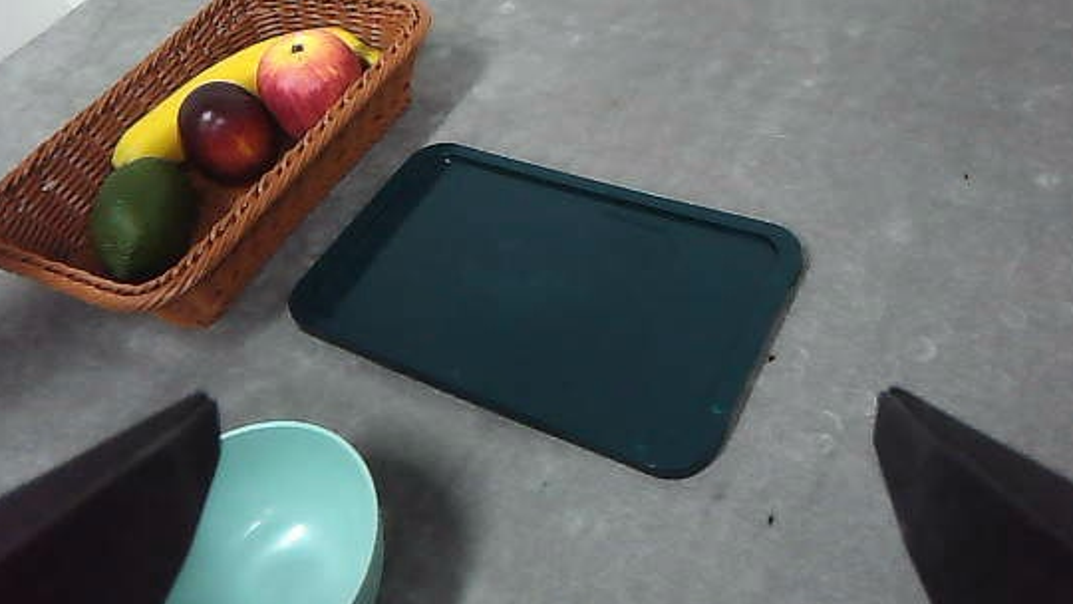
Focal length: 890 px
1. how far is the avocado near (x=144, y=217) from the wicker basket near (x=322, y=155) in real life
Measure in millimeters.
about 109 mm
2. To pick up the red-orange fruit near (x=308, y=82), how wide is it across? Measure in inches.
about 2.6 in
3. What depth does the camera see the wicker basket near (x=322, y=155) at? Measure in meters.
about 0.564 m
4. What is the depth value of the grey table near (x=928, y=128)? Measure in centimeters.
about 54.1 cm
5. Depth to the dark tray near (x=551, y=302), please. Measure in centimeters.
about 49.3 cm
